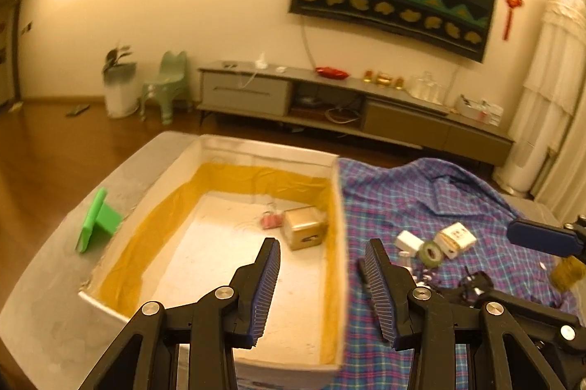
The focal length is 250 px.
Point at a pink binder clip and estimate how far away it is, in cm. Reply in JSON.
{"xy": [270, 221], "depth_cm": 39.5}
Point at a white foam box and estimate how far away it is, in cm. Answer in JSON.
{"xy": [338, 227], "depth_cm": 25.7}
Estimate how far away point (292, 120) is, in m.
1.571
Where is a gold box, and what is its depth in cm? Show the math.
Position in the image: (304, 232)
Edge pixels: (300, 207), (308, 247)
Size in the image = sqrt((308 - 300)^2 + (247 - 207)^2) = 41 px
Actual size: about 6.0 cm
Depth = focal length * actual size / size in the image = 250 * 6.0 / 41 = 36.6 cm
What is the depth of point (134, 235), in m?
0.222
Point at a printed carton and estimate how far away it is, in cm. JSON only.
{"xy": [456, 240], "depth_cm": 39.7}
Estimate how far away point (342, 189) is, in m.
0.488
